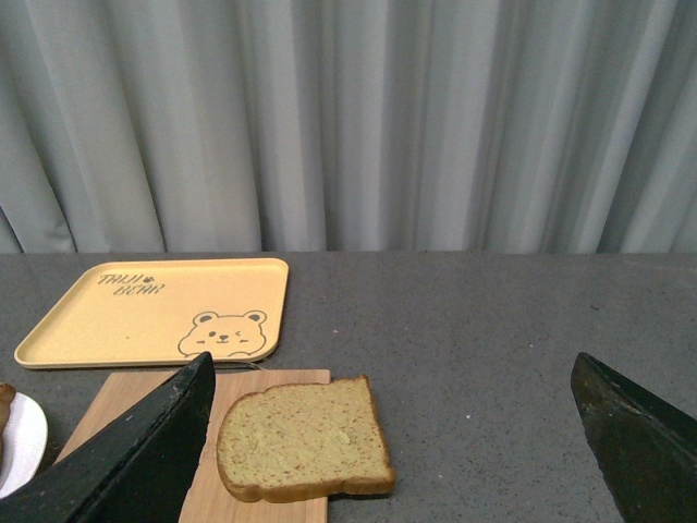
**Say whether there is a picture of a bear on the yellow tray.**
Yes, there is a bear drawn on the yellow tray.

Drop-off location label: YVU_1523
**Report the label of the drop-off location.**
The drop-off location label is YVU_1523.

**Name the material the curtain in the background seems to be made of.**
Grey fabric

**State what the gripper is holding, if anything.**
The gripper isn't holding anything.

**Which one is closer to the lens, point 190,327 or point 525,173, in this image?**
point 190,327

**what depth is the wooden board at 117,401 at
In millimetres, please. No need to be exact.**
around 440 mm

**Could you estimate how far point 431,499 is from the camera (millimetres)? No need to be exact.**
around 363 mm

